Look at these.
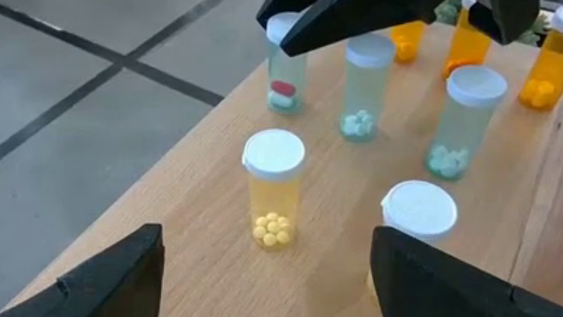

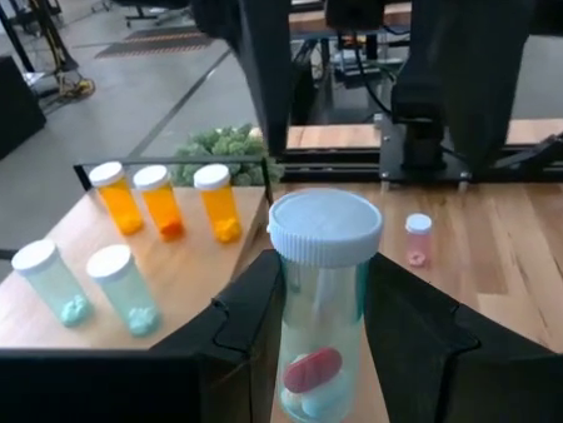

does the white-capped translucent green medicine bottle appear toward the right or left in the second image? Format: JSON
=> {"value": "left"}
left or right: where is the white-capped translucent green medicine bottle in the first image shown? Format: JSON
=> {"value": "right"}
